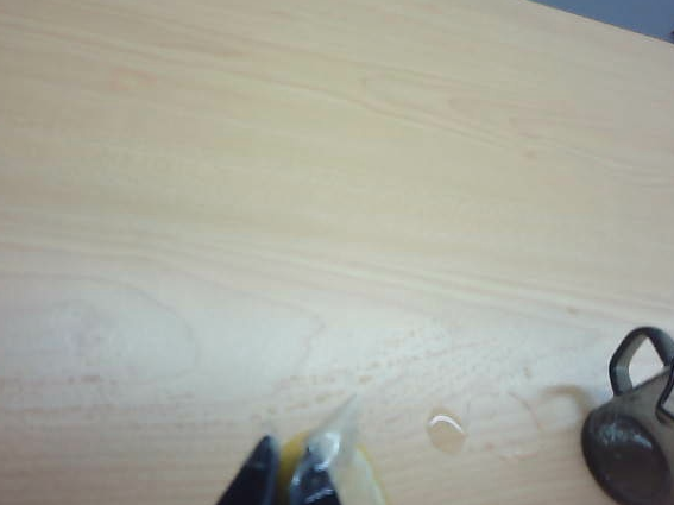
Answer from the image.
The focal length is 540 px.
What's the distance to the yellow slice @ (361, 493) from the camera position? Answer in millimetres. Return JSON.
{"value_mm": 207}

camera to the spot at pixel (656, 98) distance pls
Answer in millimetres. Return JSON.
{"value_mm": 490}

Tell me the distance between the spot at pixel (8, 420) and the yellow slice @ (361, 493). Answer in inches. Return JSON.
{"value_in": 5.0}

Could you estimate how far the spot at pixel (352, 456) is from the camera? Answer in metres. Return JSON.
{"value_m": 0.214}

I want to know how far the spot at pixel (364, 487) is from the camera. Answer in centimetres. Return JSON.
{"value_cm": 20.9}

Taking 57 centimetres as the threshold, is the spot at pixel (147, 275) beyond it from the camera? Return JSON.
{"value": false}

